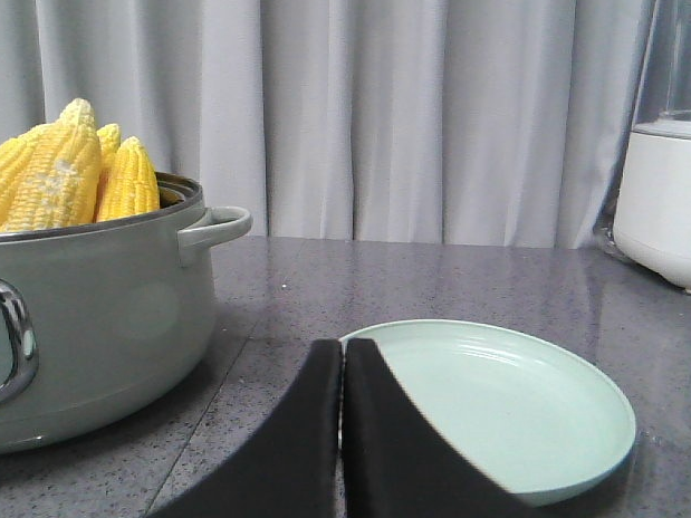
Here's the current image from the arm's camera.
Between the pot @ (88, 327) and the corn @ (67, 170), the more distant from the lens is the corn.
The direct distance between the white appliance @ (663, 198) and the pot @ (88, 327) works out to 0.578 m.
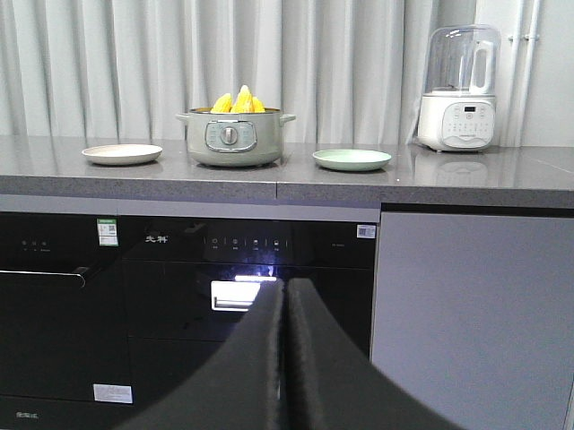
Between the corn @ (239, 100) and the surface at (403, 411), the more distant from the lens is the corn @ (239, 100).
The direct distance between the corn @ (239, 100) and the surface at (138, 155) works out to 0.286 m.
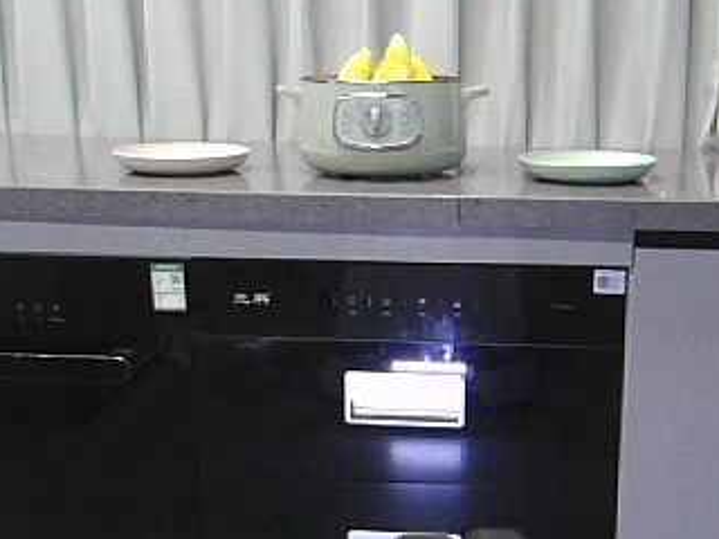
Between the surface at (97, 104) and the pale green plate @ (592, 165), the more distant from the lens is the surface at (97, 104).
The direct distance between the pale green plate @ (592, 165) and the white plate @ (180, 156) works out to 0.585 m.
